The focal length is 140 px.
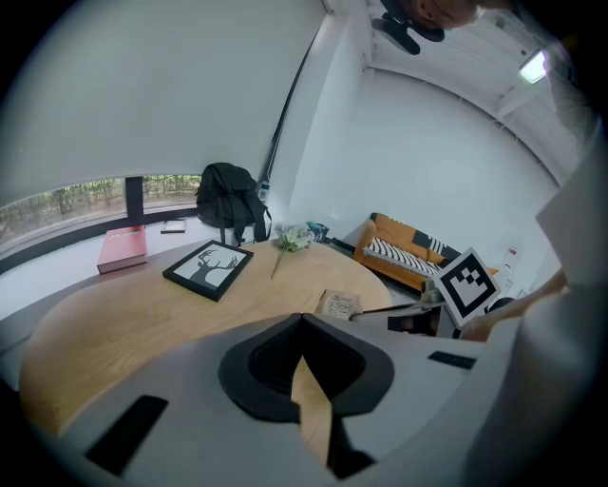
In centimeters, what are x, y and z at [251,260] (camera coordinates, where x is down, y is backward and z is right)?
(4.0, -40.8, -14.3)

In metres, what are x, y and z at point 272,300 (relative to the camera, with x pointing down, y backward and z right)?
(0.118, -0.301, -0.060)

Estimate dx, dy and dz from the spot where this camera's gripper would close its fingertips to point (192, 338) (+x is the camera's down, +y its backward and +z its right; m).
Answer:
(0.090, -0.060, -0.176)

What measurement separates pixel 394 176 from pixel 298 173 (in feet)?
4.316

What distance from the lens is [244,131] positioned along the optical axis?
69.9 cm

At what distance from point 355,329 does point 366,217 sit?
1.946 m

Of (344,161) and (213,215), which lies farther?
(344,161)

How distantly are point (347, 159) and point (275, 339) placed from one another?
81.52 inches

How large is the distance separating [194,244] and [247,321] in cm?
44.2

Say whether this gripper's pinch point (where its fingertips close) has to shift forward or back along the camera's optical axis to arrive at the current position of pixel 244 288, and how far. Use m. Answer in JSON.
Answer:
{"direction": "forward", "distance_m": 0.195}

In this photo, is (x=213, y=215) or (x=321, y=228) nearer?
(x=213, y=215)

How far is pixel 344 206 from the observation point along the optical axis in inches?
72.90

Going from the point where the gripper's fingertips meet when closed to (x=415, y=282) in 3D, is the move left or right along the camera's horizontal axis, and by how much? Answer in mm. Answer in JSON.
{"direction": "right", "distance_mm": 1096}

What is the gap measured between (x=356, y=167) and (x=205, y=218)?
1.790 metres

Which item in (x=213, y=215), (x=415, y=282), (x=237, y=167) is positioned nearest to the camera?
(x=213, y=215)

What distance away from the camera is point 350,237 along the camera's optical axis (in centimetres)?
194.9

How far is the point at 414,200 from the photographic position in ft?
4.749

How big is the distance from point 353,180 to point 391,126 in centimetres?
88.4

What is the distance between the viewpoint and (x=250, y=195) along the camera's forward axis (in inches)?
30.36

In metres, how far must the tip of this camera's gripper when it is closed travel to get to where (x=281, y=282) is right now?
0.262

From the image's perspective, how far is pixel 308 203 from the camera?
1.387 metres

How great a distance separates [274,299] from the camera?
11.97 inches

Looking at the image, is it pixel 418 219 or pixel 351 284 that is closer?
pixel 351 284

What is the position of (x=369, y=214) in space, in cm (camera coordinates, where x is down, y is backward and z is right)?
(-42.1, -174.8, 91.0)

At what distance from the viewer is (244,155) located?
0.803 meters

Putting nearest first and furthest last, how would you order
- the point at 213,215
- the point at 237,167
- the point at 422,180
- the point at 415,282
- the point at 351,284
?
the point at 351,284
the point at 213,215
the point at 237,167
the point at 415,282
the point at 422,180

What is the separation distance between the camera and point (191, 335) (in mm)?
173
